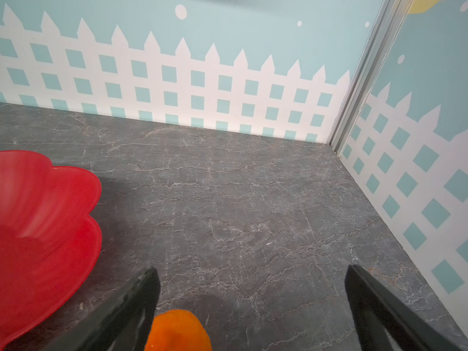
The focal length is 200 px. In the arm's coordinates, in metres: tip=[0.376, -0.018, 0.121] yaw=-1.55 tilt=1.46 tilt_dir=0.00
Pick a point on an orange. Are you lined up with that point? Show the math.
Orange: at (177, 333)
Where the gripper would land if it went straight down: below the picture
Gap right in the picture ≈ -0.038 m
Gap up in the picture ≈ 0.002 m
Picture right, in the arm's axes = (cos(yaw), sin(yaw)) = (cos(-1.55), sin(-1.55)) = (0.021, -1.000)
Picture up, in the arm's axes = (-sin(yaw), cos(yaw)) = (1.000, 0.021)
Move = gap right × picture right + gap up × picture up = -0.038 × (0.021, -1.000) + 0.002 × (1.000, 0.021) = (0.001, 0.038) m
New position = tip + move = (0.376, -0.018) + (0.001, 0.038) = (0.377, 0.020) m
Distance to move = √(0.001² + 0.038²) = 0.038 m
Lined up (within 0.02 m)? 0.038 ≥ 0.02, so no
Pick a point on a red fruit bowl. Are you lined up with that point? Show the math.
Red fruit bowl: at (37, 230)
Where the gripper would land if it went straight down: below the picture
Gap right in the picture ≈ -0.206 m
Gap up in the picture ≈ 0.086 m
Picture right, in the arm's axes = (cos(yaw), sin(yaw)) = (cos(-1.55), sin(-1.55)) = (0.021, -1.000)
Picture up, in the arm's axes = (-sin(yaw), cos(yaw)) = (1.000, 0.021)
Move = gap right × picture right + gap up × picture up = -0.206 × (0.021, -1.000) + 0.086 × (1.000, 0.021) = (0.082, 0.208) m
New position = tip + move = (0.376, -0.018) + (0.082, 0.208) = (0.458, 0.190) m
Distance to move = √(0.082² + 0.208²) = 0.224 m
Lined up (within 0.02 m)? 0.224 ≥ 0.02, so no
